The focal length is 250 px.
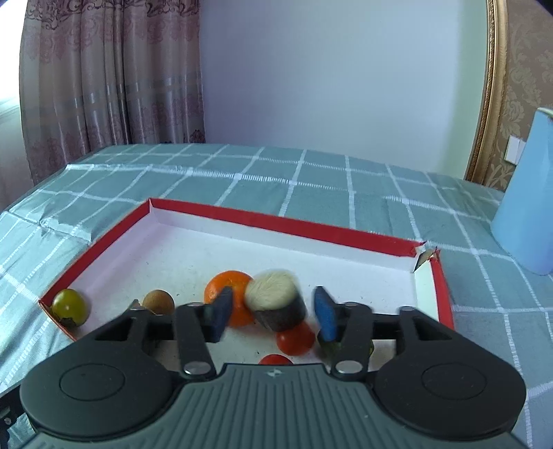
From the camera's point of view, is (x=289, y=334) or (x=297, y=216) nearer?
(x=289, y=334)

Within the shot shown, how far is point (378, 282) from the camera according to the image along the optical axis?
0.228m

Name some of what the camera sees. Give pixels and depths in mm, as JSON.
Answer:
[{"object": "white floor", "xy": [345, 270], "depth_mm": 240}, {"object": "green tomato", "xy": [69, 305], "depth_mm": 157}]

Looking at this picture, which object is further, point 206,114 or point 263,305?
point 206,114

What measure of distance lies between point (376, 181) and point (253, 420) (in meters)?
0.441

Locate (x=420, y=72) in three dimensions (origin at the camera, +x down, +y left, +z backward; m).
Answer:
(-0.558, -0.519, -0.680)

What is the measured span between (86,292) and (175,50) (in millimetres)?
1185

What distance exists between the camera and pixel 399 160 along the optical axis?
898 mm

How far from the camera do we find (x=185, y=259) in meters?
0.250

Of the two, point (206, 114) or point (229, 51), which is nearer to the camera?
point (229, 51)

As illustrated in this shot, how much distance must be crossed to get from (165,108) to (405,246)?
3.857 ft

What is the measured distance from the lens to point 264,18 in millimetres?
810

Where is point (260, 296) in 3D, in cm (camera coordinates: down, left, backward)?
(3.3, 0.6, -12.5)

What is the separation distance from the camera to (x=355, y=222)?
1.043 ft

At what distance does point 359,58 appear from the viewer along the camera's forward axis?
76.1cm

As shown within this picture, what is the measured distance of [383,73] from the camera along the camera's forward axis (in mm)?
751

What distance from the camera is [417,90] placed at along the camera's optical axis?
72.3 centimetres

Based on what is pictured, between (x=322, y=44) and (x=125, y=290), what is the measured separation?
3.324 feet
